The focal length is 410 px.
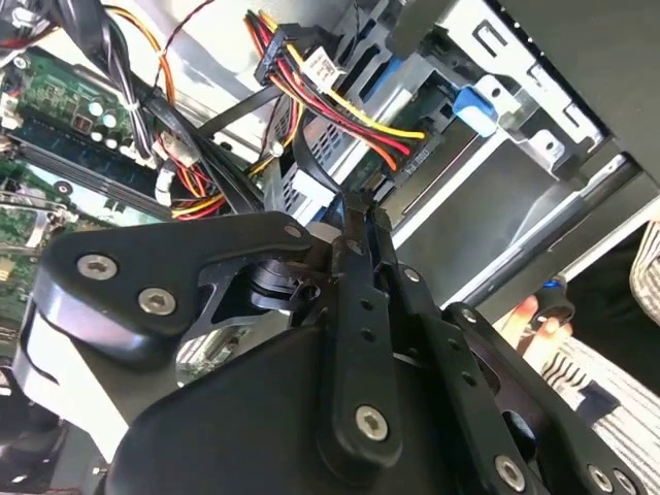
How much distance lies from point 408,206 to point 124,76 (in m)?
0.15

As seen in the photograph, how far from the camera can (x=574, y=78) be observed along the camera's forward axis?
12.7 centimetres

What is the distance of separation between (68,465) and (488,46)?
36.7cm

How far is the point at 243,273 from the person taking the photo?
104 millimetres

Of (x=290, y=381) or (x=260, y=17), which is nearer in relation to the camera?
(x=290, y=381)

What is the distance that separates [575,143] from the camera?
0.15m

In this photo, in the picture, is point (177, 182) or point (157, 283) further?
point (177, 182)

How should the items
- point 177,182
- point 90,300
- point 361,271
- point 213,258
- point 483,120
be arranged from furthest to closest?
point 177,182 → point 483,120 → point 361,271 → point 213,258 → point 90,300

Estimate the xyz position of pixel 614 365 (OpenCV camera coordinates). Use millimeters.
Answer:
(458, 192, 648)

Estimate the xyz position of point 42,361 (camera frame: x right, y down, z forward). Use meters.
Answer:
(-0.050, 0.020, 0.071)

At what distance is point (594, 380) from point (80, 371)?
2.598 feet

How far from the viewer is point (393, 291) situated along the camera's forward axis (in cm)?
11.8

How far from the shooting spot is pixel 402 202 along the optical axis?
0.17 meters

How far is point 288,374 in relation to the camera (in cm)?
7.3

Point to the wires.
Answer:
(340, 108)

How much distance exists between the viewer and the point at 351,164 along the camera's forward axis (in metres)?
0.16

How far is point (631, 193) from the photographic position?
16.0 centimetres

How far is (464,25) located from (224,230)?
3.52 inches
